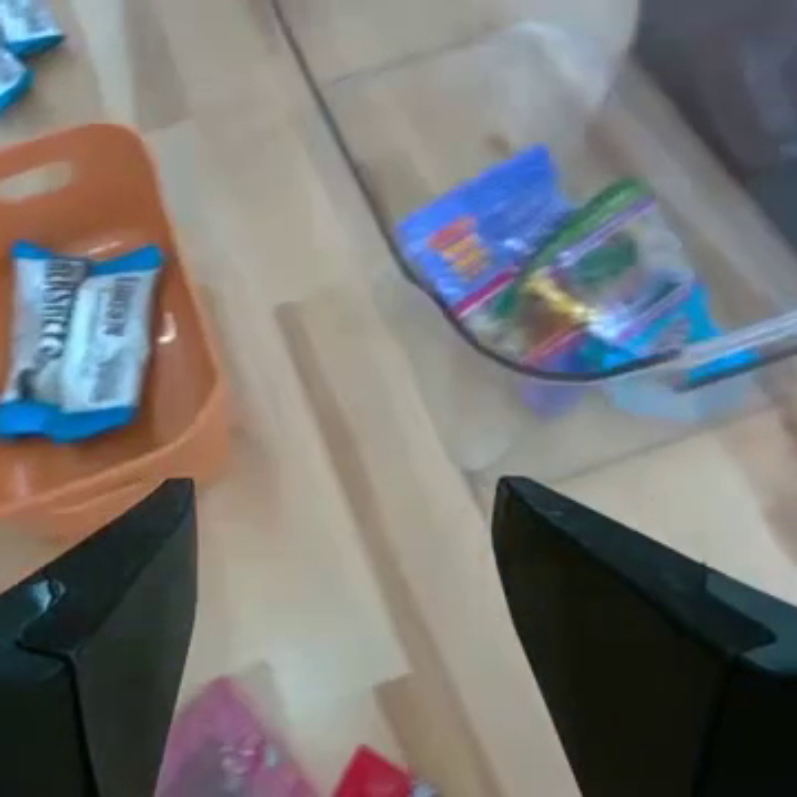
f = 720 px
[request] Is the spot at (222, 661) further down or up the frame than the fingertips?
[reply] The spot at (222, 661) is further down in the frame.
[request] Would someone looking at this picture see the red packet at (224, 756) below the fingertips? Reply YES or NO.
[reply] YES.
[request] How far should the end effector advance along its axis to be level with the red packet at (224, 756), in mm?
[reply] About 77 millimeters along the axis.
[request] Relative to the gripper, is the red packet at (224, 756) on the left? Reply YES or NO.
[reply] YES
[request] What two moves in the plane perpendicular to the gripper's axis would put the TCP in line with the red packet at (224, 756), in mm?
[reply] You'd move 34 millimeters left and 132 millimeters down.
